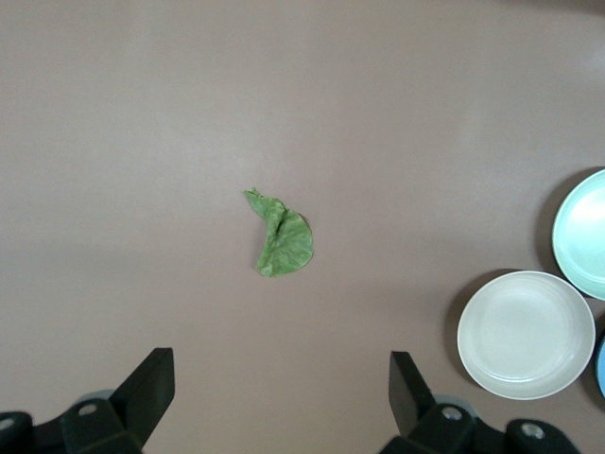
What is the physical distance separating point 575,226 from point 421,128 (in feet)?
0.88

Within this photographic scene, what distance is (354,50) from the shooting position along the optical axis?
0.54 metres

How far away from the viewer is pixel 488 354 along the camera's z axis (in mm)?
562

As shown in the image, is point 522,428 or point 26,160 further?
point 26,160

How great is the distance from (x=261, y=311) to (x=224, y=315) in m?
0.06

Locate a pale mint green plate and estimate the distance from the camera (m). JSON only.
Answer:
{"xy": [582, 237], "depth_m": 0.537}

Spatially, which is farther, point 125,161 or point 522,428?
point 125,161

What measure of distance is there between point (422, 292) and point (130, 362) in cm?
49.4

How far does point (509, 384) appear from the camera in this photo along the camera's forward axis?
0.56 meters

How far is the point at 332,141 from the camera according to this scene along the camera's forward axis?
0.56 metres

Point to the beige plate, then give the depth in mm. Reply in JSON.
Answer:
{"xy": [525, 332], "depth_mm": 557}

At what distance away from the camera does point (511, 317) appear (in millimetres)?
556

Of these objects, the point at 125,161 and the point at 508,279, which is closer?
the point at 508,279

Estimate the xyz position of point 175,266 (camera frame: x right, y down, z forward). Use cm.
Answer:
(-21.1, 5.7, 59.2)

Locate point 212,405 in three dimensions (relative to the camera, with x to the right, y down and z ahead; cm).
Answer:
(-15.6, 29.2, 61.1)

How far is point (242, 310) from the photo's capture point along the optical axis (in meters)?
0.59

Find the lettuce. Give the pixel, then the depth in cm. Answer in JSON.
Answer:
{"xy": [283, 241], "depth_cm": 56.7}

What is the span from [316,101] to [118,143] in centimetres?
31.9

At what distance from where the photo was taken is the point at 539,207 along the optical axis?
54.6 centimetres

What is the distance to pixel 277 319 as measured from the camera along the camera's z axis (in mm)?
589
